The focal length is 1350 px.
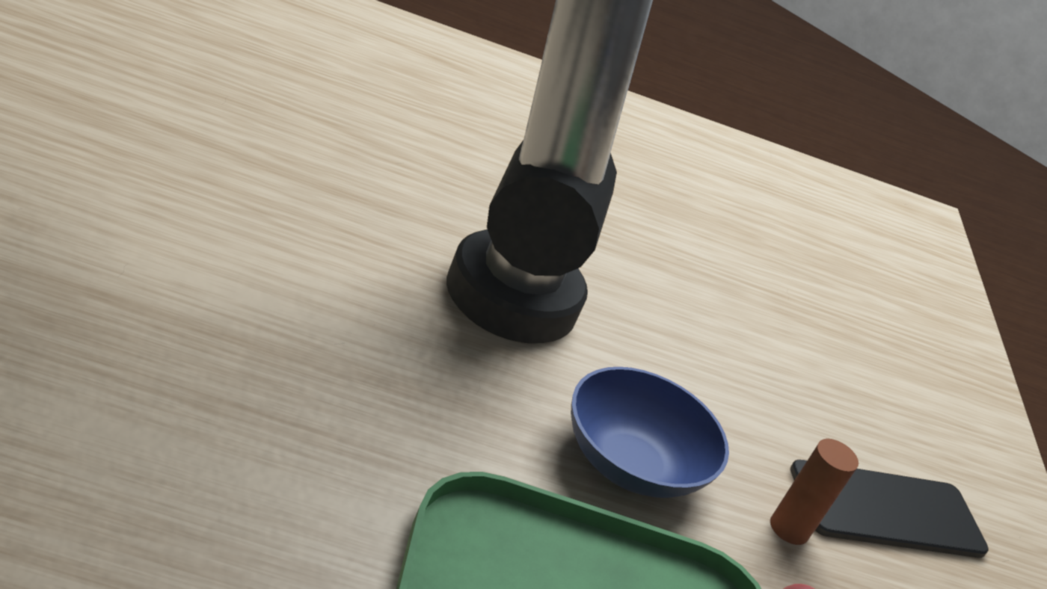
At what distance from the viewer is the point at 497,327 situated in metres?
1.083

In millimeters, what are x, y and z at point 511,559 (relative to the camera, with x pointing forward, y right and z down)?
(902, -8, 177)

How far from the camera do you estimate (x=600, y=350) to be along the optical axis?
112.4cm

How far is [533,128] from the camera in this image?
1.025 meters

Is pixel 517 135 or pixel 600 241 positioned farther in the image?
pixel 517 135

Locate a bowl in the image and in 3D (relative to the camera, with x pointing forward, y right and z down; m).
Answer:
(647,432), at (1.052, 0.096, 0.107)

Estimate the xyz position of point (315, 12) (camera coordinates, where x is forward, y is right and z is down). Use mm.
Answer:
(1426, -220, -298)

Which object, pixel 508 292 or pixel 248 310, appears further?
pixel 508 292

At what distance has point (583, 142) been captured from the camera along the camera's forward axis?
101.1 centimetres

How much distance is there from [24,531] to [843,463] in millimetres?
555

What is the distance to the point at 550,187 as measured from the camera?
3.339 feet

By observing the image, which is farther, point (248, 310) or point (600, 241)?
point (600, 241)

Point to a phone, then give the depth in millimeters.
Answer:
[902,513], 1074 millimeters

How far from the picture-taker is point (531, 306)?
3.542 ft

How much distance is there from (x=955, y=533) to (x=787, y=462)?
0.143 meters

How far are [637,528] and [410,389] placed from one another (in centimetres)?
19.8

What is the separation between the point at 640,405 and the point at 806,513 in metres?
0.152

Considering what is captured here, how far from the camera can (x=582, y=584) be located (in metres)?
0.905

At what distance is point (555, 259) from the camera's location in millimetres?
1051
